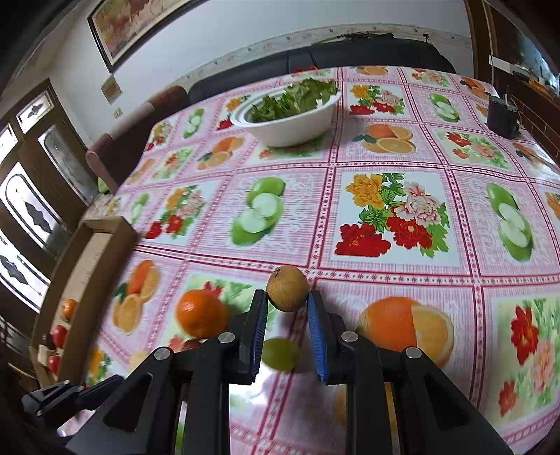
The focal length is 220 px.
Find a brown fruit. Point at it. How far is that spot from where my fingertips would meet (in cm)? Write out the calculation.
Where the fingertips would meet: pixel (287, 300), depth: about 12.9 cm
Brown fruit: pixel (286, 286), depth: about 11.9 cm
Ahead = object depth - fingertip depth = 11.9 - 12.9 = -1.0 cm
Right of the fingertips: about 0.0 cm
Down from the fingertips: about -1.1 cm
Total distance = sqrt(ahead^2 + right^2 + down^2) = sqrt((-1.0)^2 + 0.0^2 + (-1.1)^2) = 1.5 cm
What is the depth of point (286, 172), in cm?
22.7
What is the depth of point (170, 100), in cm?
126.7
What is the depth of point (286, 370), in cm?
10.8
